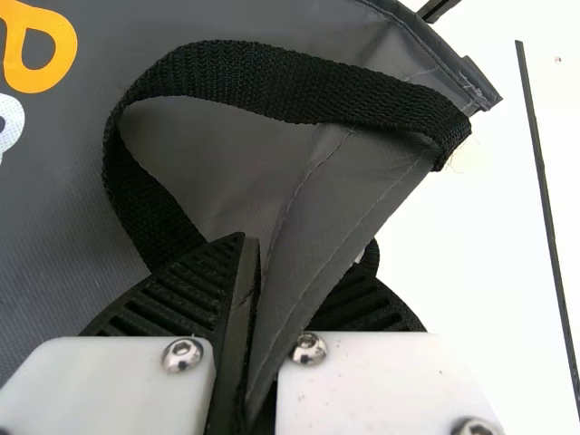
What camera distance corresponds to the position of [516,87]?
0.498 metres

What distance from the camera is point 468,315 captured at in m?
0.416

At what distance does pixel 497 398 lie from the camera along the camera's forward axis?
42.1 cm

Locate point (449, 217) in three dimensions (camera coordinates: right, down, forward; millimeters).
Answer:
(191, 7, 421)

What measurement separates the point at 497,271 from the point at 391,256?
164 millimetres

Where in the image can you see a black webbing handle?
(272,76)

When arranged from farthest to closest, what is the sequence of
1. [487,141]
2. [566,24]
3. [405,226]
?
[566,24] > [487,141] > [405,226]

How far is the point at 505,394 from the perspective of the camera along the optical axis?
0.426m

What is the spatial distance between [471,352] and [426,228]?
0.514ft

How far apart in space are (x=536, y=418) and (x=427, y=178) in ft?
1.095

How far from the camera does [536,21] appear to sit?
0.532 metres

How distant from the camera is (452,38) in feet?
1.503

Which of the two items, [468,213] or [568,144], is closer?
[468,213]

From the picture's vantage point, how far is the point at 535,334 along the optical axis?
45.5 centimetres

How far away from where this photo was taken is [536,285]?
46.5 cm

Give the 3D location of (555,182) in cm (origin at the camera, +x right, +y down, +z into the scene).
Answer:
(38.3, -4.2, 50.5)

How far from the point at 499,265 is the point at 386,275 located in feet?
0.575

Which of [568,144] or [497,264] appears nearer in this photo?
[497,264]
